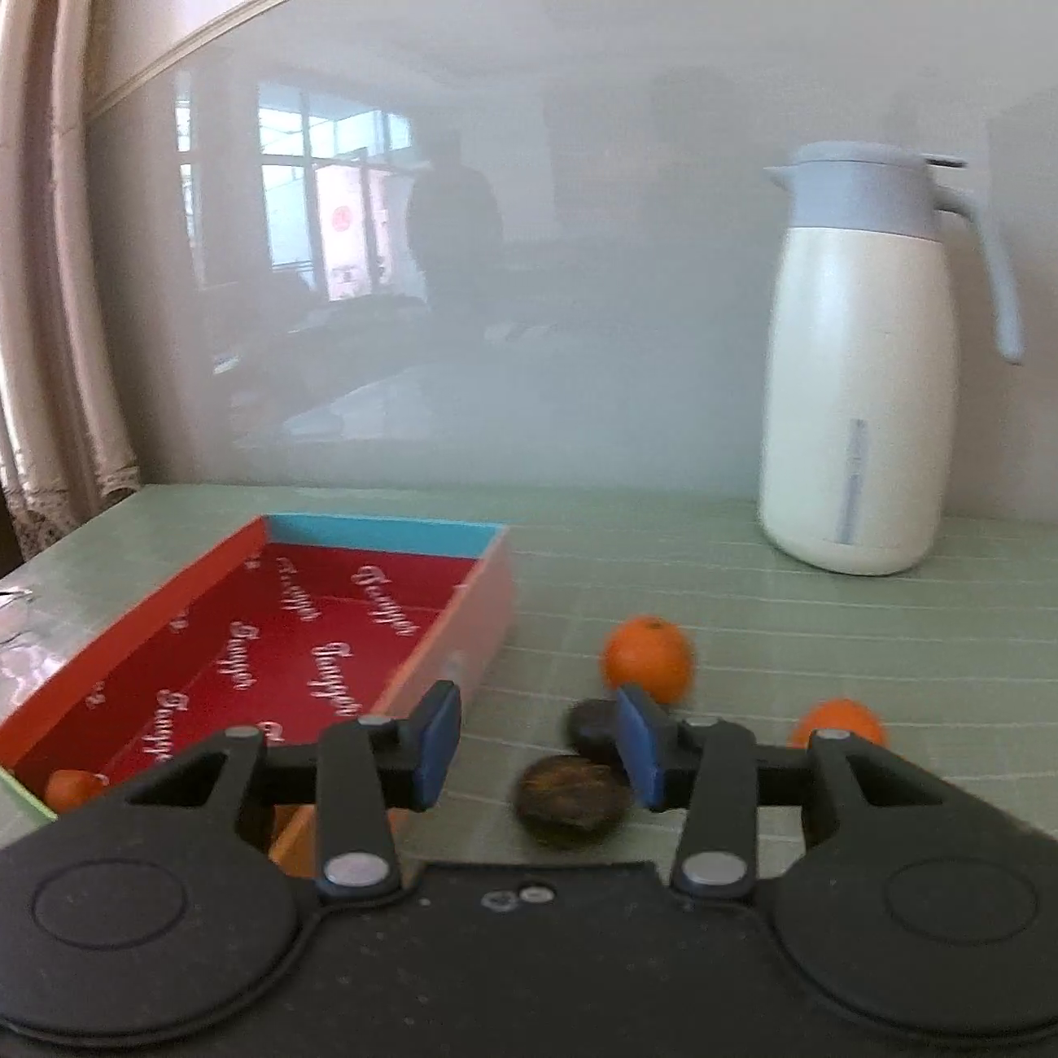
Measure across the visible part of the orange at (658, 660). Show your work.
Actual size ≈ 4.0 cm
Edges: (605, 645), (693, 670)
Size in pixels = sqrt((693 - 605)^2 + (670 - 645)^2) = 91 px
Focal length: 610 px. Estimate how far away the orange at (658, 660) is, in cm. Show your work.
Distance = focal length * actual size / size in pixels = 610 * 4.0 / 91 = 26.8 cm
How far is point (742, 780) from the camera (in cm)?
7.5
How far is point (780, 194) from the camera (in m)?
0.366
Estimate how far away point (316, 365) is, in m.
0.549
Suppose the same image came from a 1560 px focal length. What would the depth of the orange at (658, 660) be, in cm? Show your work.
Distance = focal length * actual size / size in pixels = 1560 * 4.0 / 91 = 68.6 cm
